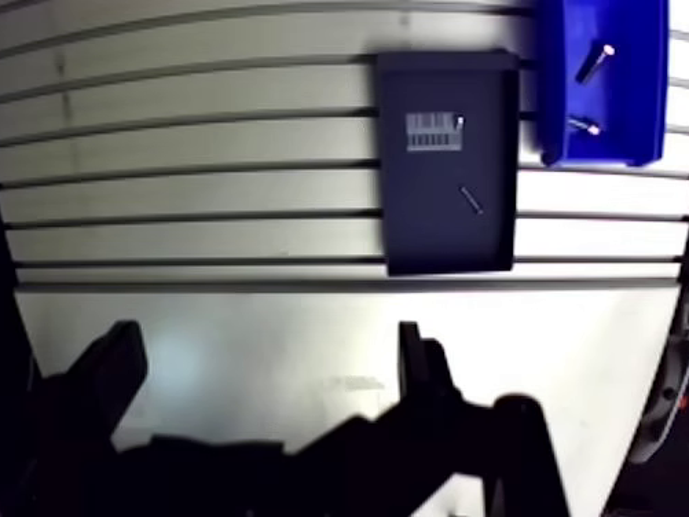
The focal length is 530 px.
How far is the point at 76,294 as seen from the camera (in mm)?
551

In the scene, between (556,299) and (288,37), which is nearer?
(288,37)

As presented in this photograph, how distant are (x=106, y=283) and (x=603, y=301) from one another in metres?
0.557

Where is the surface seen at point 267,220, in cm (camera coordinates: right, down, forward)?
(-7.6, -3.8, 52.1)

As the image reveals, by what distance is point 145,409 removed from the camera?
2.020 feet

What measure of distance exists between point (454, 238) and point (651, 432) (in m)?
0.410

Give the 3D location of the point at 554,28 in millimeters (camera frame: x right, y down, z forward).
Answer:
(173, -193, 384)

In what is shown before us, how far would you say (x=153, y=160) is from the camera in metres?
0.498

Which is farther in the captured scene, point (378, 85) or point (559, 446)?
point (559, 446)

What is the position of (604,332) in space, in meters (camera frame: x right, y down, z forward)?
(0.296, 0.083, 0.545)

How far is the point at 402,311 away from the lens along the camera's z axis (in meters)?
0.543

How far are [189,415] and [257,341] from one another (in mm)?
153

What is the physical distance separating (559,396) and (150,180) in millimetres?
523

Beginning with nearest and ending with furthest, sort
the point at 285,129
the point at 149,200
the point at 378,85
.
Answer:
the point at 378,85 → the point at 285,129 → the point at 149,200

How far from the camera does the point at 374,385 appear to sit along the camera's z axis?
580mm

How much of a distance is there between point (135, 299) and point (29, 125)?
0.229 m

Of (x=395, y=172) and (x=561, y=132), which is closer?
(x=561, y=132)

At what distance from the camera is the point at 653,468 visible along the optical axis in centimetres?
175.8

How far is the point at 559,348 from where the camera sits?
0.555m

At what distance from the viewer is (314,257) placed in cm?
53.9

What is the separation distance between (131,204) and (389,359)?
1.060 ft

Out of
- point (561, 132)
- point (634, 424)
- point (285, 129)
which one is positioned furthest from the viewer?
point (634, 424)

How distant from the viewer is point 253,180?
0.505m
